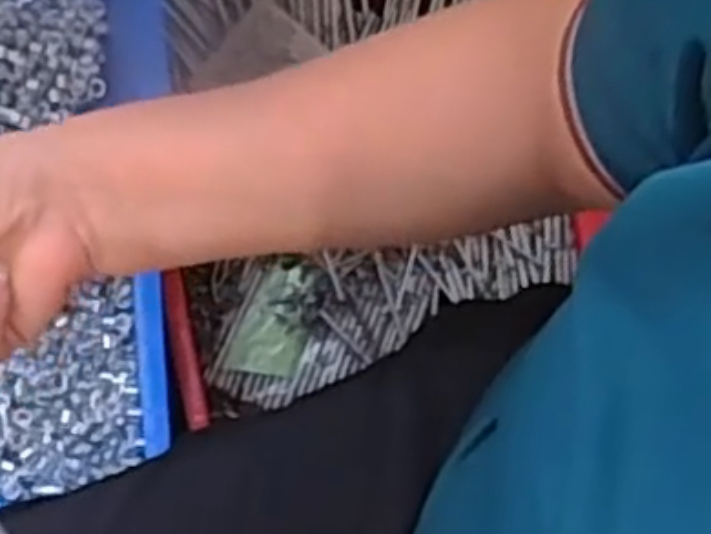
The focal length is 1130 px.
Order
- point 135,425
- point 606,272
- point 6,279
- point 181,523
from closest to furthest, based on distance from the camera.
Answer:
point 606,272 → point 6,279 → point 181,523 → point 135,425

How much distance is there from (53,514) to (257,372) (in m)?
0.306

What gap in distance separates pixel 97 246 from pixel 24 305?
0.129 feet

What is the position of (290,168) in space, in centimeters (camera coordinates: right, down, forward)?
(-2.6, -3.9, 45.4)

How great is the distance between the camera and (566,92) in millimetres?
400

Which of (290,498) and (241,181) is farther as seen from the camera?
(290,498)

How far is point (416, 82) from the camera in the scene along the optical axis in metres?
0.451

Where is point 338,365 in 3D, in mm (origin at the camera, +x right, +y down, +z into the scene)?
(-13, 71, 815)

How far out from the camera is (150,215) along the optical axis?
1.469 feet

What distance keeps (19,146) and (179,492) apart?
180 millimetres

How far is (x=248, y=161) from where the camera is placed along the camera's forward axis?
45.3 cm

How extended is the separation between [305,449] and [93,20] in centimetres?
40.7

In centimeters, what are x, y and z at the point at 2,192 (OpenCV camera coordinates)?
(-13.7, -2.9, 42.8)

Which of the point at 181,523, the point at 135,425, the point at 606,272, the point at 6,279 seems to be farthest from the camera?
the point at 135,425

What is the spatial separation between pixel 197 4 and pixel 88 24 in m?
0.088

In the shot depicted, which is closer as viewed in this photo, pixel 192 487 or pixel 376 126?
pixel 376 126

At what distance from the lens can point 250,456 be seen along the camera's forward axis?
1.716ft

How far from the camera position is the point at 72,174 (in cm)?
43.7

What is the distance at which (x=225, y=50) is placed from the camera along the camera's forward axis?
0.840 m

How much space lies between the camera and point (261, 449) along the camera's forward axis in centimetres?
52.4

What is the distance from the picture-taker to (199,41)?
0.836 m

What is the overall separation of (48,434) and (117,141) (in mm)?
334

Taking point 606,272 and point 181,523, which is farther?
point 181,523
